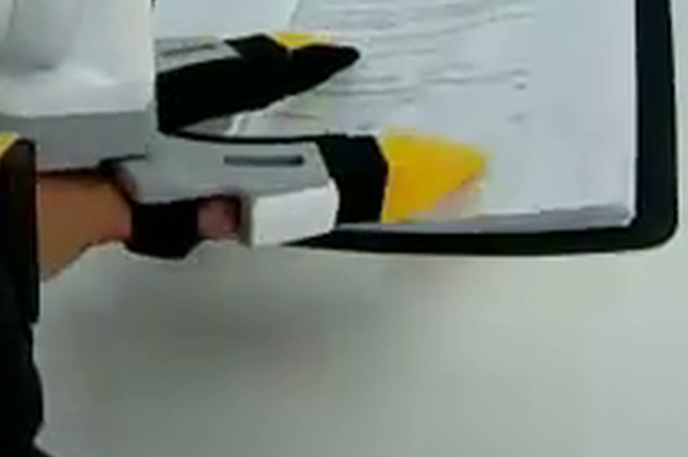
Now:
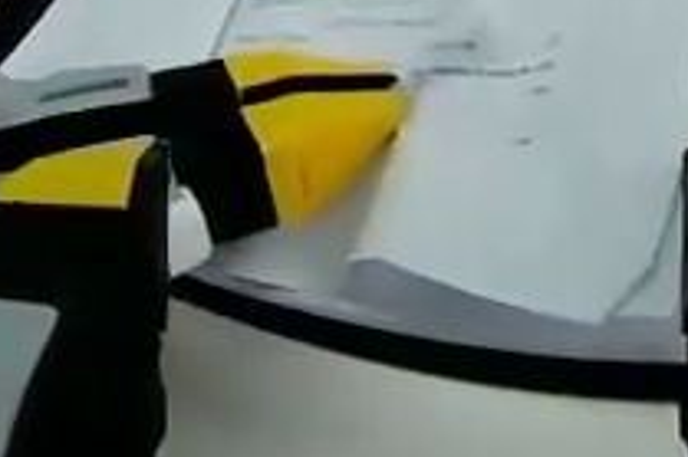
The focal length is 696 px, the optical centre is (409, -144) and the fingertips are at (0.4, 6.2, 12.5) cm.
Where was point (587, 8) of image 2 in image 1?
[543, 47]
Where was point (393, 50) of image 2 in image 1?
[411, 69]
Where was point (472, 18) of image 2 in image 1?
[467, 51]
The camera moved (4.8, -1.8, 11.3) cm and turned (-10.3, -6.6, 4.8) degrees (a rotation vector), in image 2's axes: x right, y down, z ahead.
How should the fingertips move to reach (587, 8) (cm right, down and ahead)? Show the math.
In image 1: (543, 47)
Lens distortion: small
Corrected for the turn = (543, 47) rotated by (10.3, 6.6, -4.8) degrees = (633, -94)
Shift in y = -94 − 8 = -102 px
Pixels from centre = -94 − (-144) = 50 px
Depth = (focal length × move down − pixels from centre × move ahead) / shift = (696 × (-1.8) − 50 × 11.3) / (-102) = (-1252.8 − 565) / (-102) = -1817.8 / (-102) = 17.8 cm
Right of the camera ≈ 4.7 cm
Down from the camera ≈ 4.0 cm
From the fingertips = (right, down, depth) − fingertips = (4.7, 4.0, 17.8) − (0.4, 6.2, 12.5) = (4.3, -2.2, 5.3) cm
Between the fingers? no
